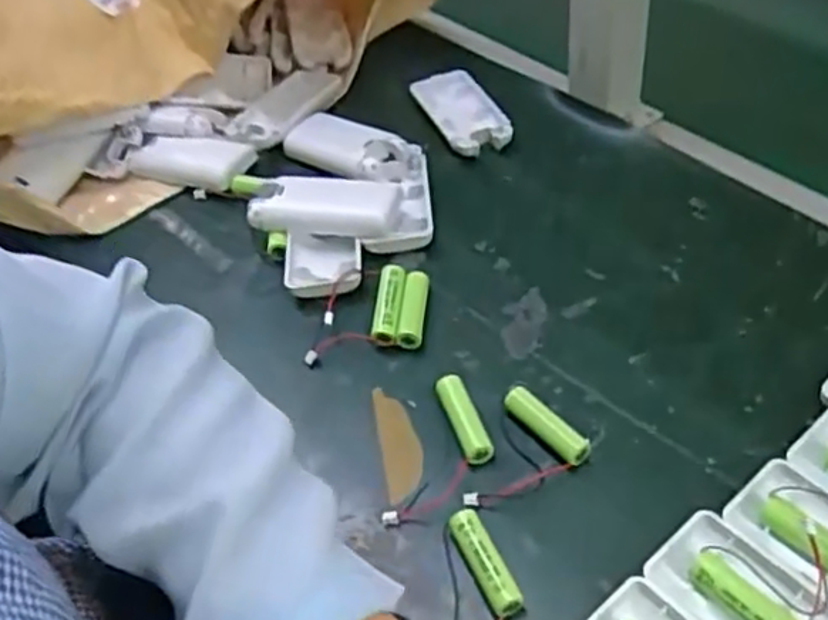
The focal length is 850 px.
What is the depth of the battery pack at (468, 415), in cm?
43.1
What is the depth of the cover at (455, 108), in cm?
61.2
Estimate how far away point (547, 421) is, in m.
0.418
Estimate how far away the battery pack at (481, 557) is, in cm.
37.6
